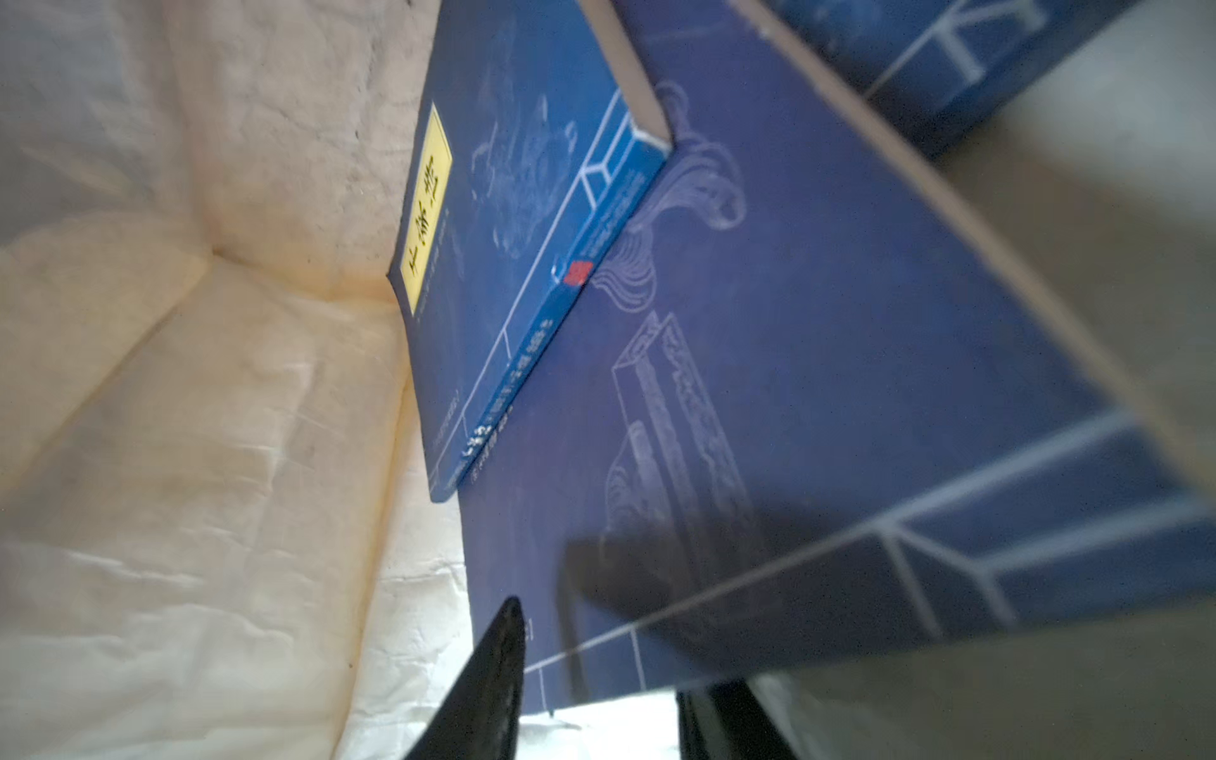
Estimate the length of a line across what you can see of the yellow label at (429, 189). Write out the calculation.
Physical span: about 7.1 cm
Edge pixels: (408, 298), (442, 127)
Span in pixels = sqrt((442 - 408)^2 + (298 - 127)^2) = 174 px
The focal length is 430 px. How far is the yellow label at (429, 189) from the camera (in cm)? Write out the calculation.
Distance = focal length * physical span / span in pixels = 430 * 7.1 / 174 = 17.5 cm
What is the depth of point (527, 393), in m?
0.126
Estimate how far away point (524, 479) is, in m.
0.130
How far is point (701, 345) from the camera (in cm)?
7.1
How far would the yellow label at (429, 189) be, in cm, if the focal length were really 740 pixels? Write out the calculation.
Distance = focal length * physical span / span in pixels = 740 * 7.1 / 174 = 30.2 cm
